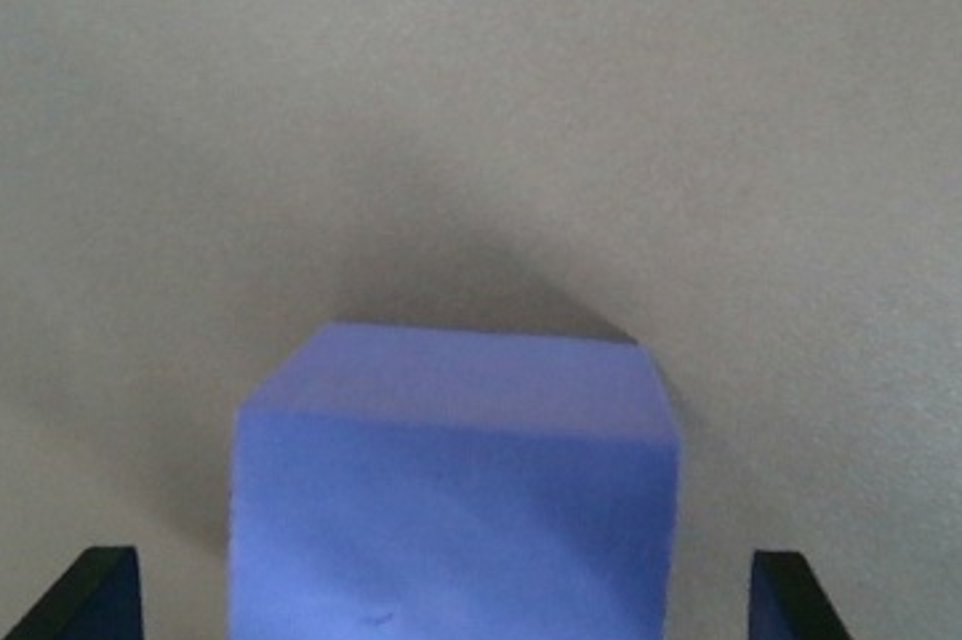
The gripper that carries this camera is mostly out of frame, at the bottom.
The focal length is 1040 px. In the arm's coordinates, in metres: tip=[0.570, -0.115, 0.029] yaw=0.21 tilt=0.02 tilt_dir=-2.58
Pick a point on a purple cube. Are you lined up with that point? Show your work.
Purple cube: at (451, 622)
Spot straight below the gripper: (444, 610)
Offset right in the picture: about 0.003 m
Offset up in the picture: about 0.011 m
Picture right, in the arm's axes = (cos(yaw), sin(yaw)) = (cos(0.21), sin(0.21)) = (0.978, 0.208)
Picture up, in the arm's axes = (-sin(yaw), cos(yaw)) = (-0.208, 0.978)
Move = offset right * picture right + offset up * picture up = 0.003 * (0.978, 0.208) + 0.011 * (-0.208, 0.978) = (0.001, 0.011) m
Target = tip + move = (0.570, -0.115) + (0.001, 0.011) = (0.571, -0.104) m
Length of the move = sqrt(0.001^2 + 0.011^2) = 0.011 m
Lined up (within 0.02 m)? 0.011 < 0.02, so yes
